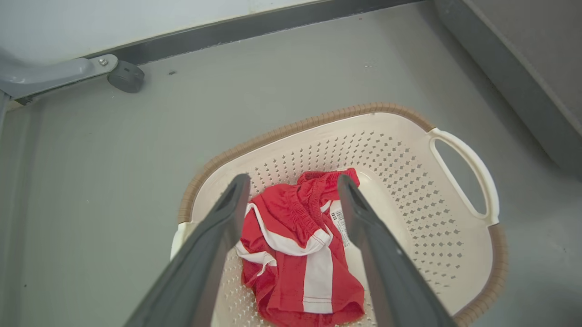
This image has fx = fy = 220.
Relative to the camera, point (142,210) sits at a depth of 37.6 centimeters.
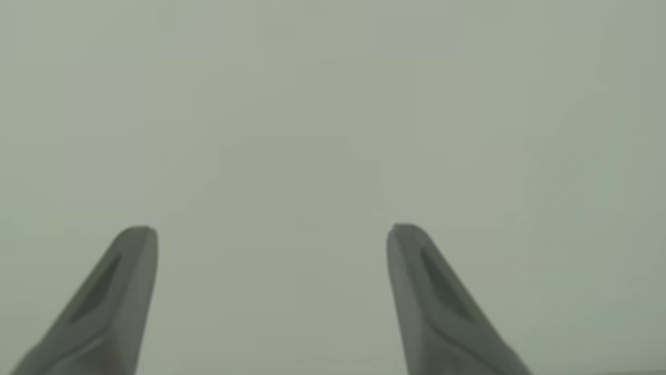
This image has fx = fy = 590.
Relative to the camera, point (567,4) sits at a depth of 67.8 centimeters.
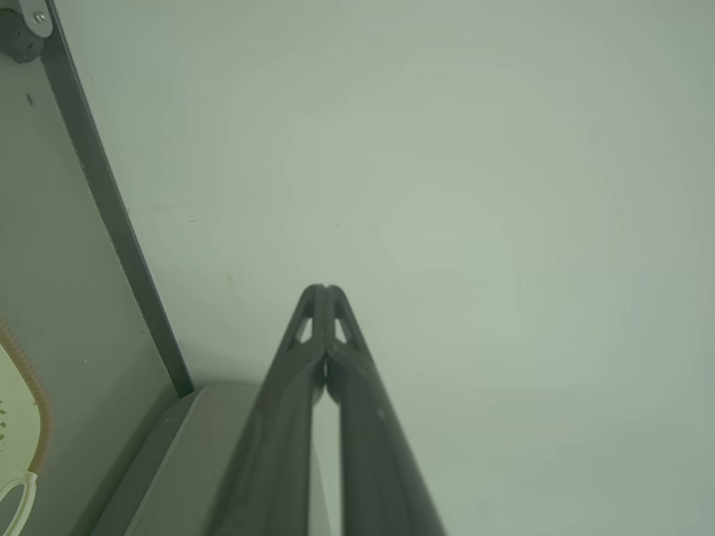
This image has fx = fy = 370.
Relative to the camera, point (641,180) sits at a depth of 55.3 centimeters.
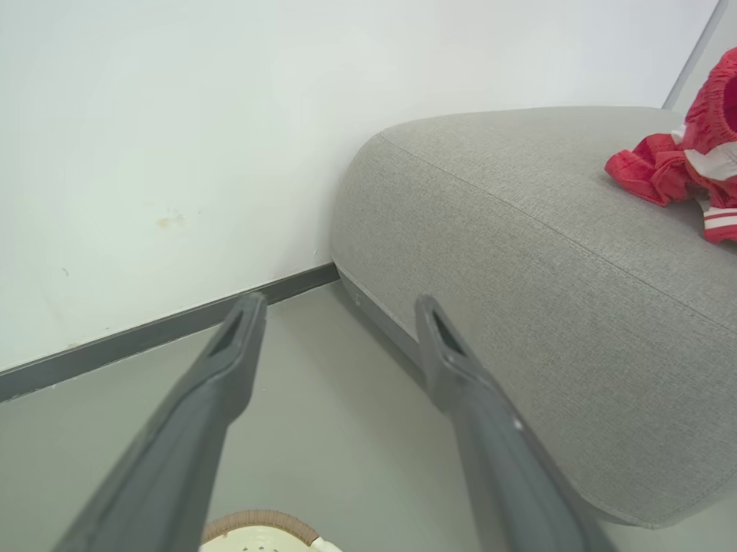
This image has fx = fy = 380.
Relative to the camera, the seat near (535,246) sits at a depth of 37.8 centimeters.
